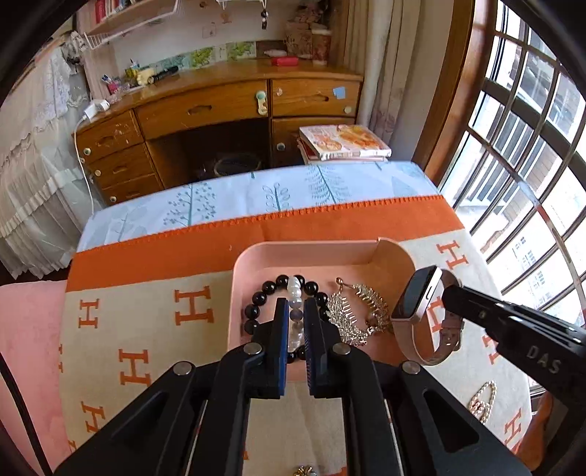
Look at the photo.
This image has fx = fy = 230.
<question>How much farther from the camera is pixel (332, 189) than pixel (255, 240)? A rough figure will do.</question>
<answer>approx. 2 inches</answer>
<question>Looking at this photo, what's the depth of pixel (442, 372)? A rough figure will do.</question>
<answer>approx. 7 inches</answer>
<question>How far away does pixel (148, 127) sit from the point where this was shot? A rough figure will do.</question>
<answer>approx. 24 inches</answer>
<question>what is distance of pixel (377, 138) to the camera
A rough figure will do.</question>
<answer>approx. 25 inches</answer>
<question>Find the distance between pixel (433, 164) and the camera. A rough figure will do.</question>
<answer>approx. 25 inches</answer>
